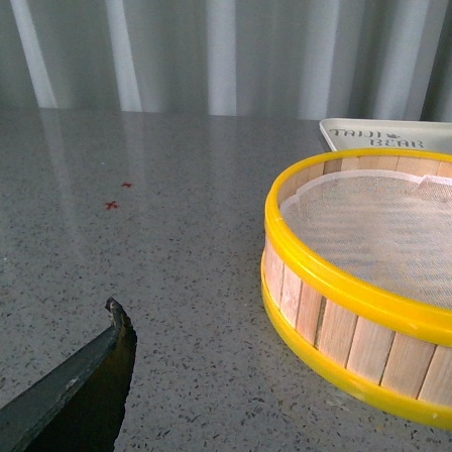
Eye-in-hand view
Operator: With a tolerance of 4 cm, is the gripper pointed at the yellow-rimmed wooden steamer basket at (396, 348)?
a. No b. Yes
Robot: a
Operator: How far is the yellow-rimmed wooden steamer basket in front of your fingers, counting only the gripper's forward direction?
a. 5.9 cm b. 3.8 cm
Robot: a
